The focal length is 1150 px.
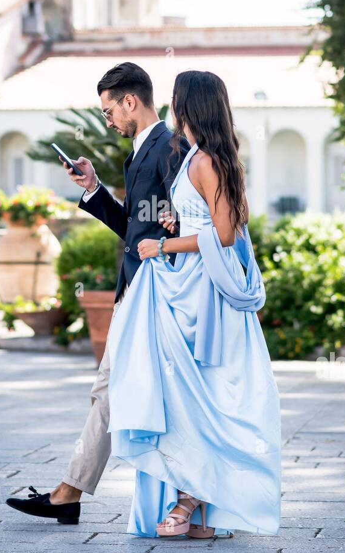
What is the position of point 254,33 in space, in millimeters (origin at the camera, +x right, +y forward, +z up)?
(2916, 40376, 8604)

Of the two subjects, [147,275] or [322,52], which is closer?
[147,275]

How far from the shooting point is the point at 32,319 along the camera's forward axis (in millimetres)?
13184

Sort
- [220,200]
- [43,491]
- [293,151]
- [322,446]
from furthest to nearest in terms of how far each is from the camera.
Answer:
[293,151] > [322,446] > [43,491] > [220,200]

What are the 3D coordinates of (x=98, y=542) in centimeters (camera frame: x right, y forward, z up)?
(-29, 453, -104)

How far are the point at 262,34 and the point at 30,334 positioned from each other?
93.6 feet

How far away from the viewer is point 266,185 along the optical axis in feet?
124

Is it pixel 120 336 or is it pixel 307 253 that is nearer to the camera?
pixel 120 336

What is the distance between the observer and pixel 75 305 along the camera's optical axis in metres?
12.7

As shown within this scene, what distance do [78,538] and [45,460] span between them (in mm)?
1732

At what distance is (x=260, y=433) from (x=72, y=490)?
85 cm

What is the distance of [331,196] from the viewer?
37.9 m

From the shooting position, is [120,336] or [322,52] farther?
[322,52]

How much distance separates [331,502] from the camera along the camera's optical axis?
529 centimetres

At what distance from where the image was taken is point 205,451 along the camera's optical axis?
458 cm

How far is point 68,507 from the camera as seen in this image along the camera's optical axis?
4818mm

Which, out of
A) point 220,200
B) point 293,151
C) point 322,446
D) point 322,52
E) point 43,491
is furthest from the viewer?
point 293,151

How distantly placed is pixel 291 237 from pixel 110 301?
2.80m

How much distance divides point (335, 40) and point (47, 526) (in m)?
10.4

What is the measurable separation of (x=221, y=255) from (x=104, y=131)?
781cm

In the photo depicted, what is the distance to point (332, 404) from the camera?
861 centimetres

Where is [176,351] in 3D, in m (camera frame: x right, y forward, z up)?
(0.02, 4.64, -0.30)

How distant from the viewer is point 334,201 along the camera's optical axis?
37.7 metres
